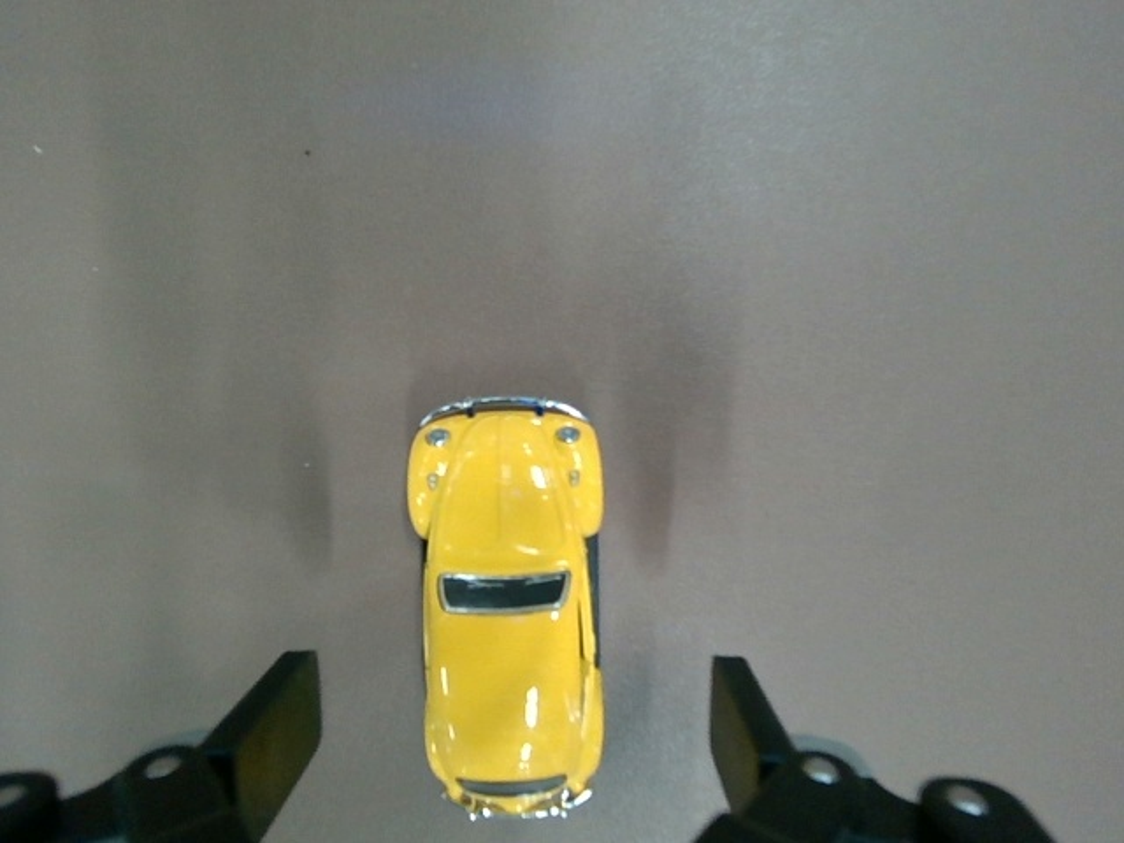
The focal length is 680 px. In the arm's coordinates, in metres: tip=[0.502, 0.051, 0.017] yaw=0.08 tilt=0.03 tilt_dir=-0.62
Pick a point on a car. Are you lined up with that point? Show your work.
Car: pixel (506, 599)
Where the gripper would land: (521, 671)
Gap right in the image ≈ -0.002 m
Gap up in the image ≈ 0.022 m
Image right, in the arm's axes = (cos(yaw), sin(yaw)) = (cos(0.08), sin(0.08)) = (0.997, 0.080)
Image up, in the arm's axes = (-sin(yaw), cos(yaw)) = (-0.080, 0.997)
Move = gap right × image right + gap up × image up = -0.002 × (0.997, 0.080) + 0.022 × (-0.080, 0.997) = (-0.004, 0.022) m
Target = tip + move = (0.502, 0.051) + (-0.004, 0.022) = (0.498, 0.073) m
Distance to move = √((-0.004)² + 0.022²) = 0.022 m
Lined up (within 0.02 m)? 0.022 ≥ 0.02, so no
